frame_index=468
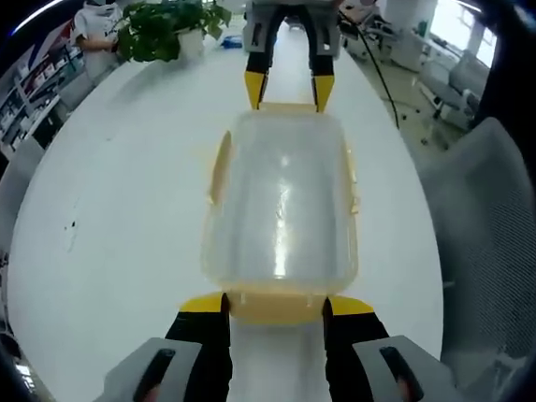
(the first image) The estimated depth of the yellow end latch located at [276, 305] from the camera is 105mm.
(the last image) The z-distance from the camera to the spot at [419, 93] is 1768mm.
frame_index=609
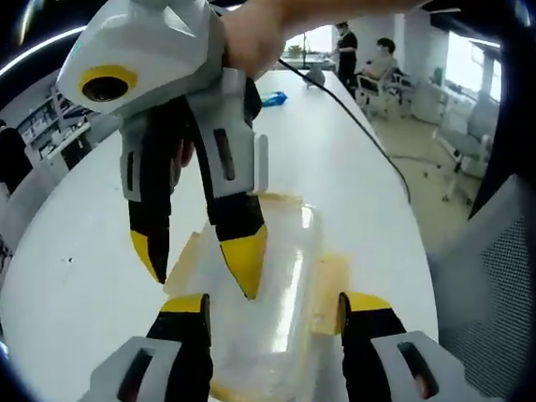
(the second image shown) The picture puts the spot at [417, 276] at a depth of 178mm.
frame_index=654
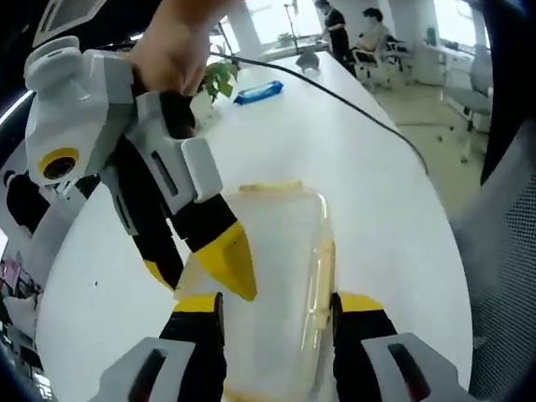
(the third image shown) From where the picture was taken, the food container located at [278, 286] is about 191mm away.
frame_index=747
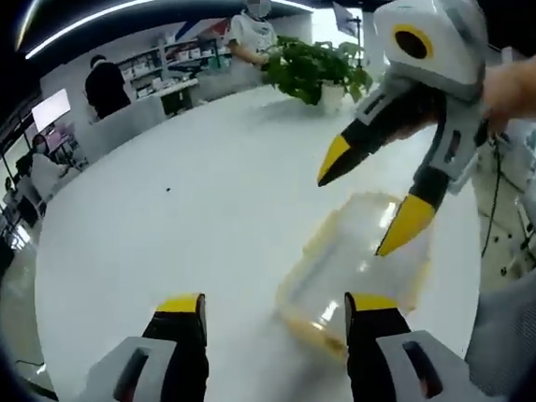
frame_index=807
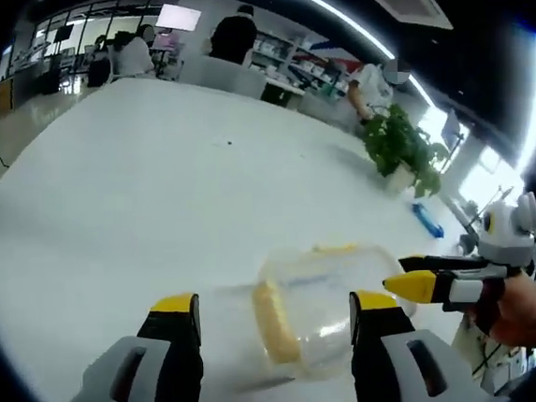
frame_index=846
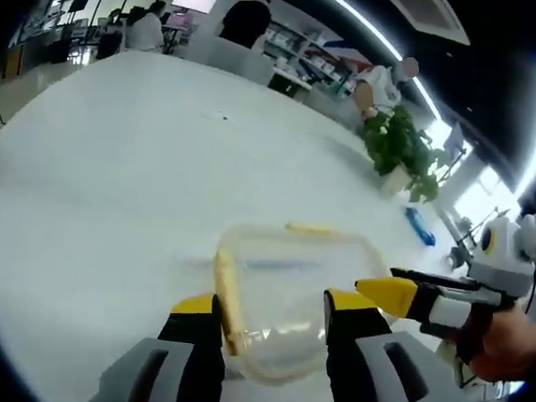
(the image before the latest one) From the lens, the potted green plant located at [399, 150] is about 534mm away.
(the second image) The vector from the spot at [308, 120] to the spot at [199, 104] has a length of 488mm.
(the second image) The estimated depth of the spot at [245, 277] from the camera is 108mm.
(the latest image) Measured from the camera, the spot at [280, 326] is 155mm away.
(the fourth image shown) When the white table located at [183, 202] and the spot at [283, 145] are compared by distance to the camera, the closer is the white table located at [183, 202].
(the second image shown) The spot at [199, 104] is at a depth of 90mm.
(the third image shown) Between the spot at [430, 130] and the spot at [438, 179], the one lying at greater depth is the spot at [430, 130].
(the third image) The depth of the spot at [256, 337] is 159mm.
